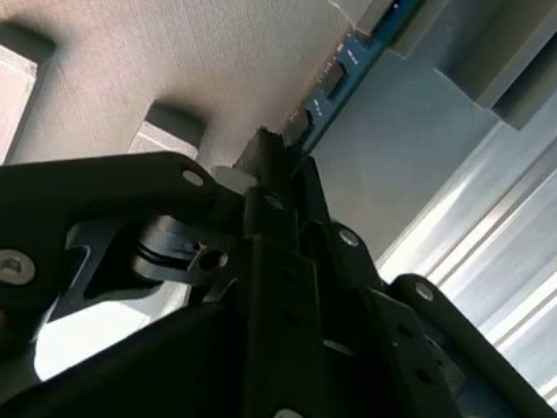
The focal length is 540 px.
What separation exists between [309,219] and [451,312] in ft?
0.124

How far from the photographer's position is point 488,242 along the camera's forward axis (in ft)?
0.629

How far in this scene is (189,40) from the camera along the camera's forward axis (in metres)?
0.145

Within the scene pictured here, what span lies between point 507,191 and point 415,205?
3.1 centimetres

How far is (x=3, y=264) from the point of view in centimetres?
7.4

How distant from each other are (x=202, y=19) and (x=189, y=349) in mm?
95

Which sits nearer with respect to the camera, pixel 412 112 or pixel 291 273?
pixel 291 273

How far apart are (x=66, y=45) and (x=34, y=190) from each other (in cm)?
7.0

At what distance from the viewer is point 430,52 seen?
0.151 m

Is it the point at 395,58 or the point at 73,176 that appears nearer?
the point at 73,176

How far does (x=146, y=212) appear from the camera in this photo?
0.103 metres

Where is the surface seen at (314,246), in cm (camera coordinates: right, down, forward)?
(0.8, 0.9, 12.4)

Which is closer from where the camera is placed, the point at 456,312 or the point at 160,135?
the point at 456,312

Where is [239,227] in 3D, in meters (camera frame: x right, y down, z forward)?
(-0.008, 0.004, 0.116)

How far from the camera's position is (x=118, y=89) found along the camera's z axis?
0.494 ft

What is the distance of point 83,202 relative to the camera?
0.304 feet

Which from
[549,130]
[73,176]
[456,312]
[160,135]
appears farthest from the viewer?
[549,130]

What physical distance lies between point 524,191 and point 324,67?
0.081 metres

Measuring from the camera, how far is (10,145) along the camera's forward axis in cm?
14.9

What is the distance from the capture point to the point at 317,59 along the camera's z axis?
0.491 ft

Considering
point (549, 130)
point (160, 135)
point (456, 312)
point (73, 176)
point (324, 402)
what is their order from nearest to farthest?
point (324, 402) < point (73, 176) < point (456, 312) < point (160, 135) < point (549, 130)

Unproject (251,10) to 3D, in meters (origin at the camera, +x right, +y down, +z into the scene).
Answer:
(-0.007, -0.052, 0.142)

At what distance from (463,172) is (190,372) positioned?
0.128m
